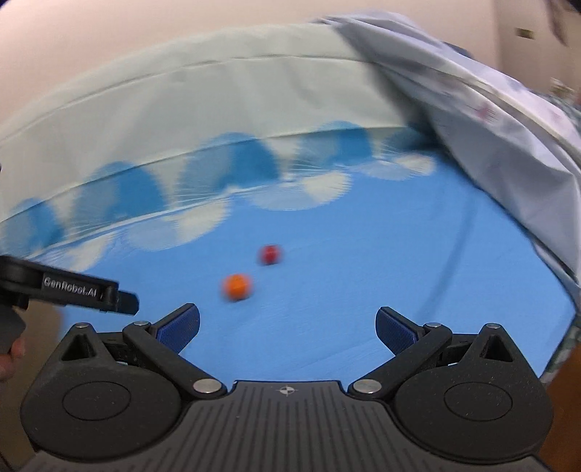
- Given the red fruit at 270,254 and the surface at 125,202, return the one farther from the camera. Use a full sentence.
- Checking the red fruit at 270,254 against the surface at 125,202, the farther from the camera turns out to be the surface at 125,202.
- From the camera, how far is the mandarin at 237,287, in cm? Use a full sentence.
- The range from the camera to the mandarin at 237,287 is 39.1 centimeters.
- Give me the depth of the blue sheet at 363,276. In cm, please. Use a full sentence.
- Measured from the camera, the blue sheet at 363,276 is 41.4 centimeters away.
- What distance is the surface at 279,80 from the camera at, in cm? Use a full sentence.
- The range from the camera to the surface at 279,80 is 60.1 centimeters.
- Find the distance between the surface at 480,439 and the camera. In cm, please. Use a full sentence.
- Seen from the camera, the surface at 480,439 lies at a depth of 3.2 centimeters.
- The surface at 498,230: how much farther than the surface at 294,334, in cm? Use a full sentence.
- Subtracting the depth of the surface at 294,334 from that of the surface at 498,230 gives 10.7 centimeters.
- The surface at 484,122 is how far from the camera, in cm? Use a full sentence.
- From where the picture was taken, the surface at 484,122 is about 48.5 centimeters away.
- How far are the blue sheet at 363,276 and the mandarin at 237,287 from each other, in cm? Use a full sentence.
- The 3D distance between the blue sheet at 363,276 and the mandarin at 237,287 comes to 19.3 centimeters.
